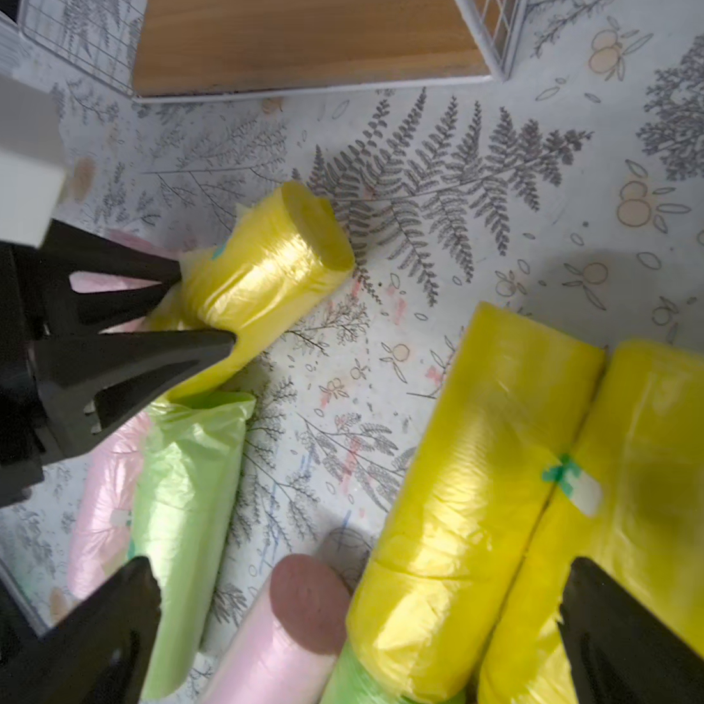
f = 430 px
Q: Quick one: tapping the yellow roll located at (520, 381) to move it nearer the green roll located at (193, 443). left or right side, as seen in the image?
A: Right.
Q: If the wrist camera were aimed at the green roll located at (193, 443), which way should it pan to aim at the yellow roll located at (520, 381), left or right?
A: Right.
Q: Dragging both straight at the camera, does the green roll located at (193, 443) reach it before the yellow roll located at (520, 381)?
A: No.
